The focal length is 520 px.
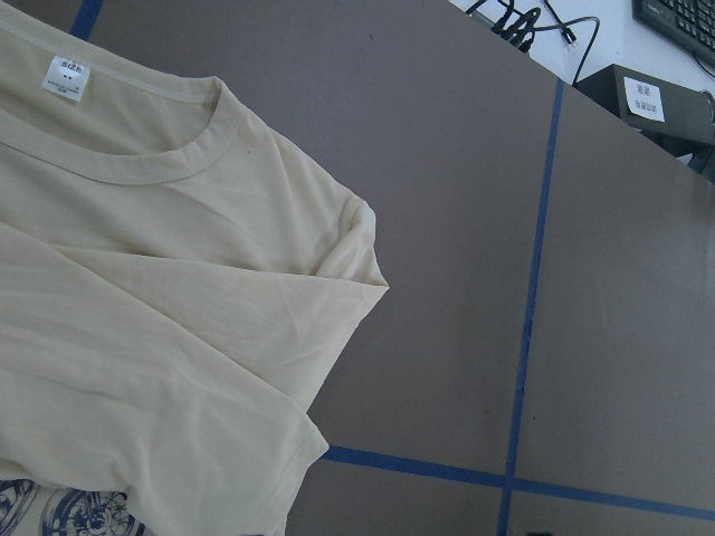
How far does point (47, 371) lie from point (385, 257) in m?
0.234

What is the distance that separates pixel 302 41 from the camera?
15.36 inches

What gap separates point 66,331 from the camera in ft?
0.931

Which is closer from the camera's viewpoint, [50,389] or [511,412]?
[50,389]

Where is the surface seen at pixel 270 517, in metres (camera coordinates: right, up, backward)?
(-0.054, -0.152, -0.320)

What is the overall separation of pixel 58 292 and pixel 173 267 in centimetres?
6.2

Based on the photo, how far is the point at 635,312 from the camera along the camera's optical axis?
0.551 metres

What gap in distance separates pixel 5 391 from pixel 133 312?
0.239ft

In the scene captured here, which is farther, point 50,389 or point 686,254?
point 686,254

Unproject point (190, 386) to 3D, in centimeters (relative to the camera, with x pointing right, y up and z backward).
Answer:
(-10.0, -6.9, -31.1)

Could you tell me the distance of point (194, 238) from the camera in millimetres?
327

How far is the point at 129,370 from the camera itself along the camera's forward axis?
29.5 centimetres

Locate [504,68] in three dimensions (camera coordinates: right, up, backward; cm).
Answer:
(14.1, 19.5, -50.0)

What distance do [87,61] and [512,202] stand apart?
354mm

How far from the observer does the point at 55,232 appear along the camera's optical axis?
0.949 ft

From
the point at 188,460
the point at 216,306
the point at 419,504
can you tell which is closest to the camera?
the point at 188,460

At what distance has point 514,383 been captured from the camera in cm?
45.0

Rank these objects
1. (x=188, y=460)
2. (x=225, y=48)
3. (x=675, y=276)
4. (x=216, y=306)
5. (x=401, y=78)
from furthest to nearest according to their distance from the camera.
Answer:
(x=675, y=276)
(x=401, y=78)
(x=225, y=48)
(x=216, y=306)
(x=188, y=460)

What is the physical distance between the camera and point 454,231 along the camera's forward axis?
43.9cm

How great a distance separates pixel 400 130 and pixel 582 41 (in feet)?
1.521

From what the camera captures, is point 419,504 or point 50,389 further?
point 419,504

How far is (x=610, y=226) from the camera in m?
0.550

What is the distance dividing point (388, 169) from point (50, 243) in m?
0.241
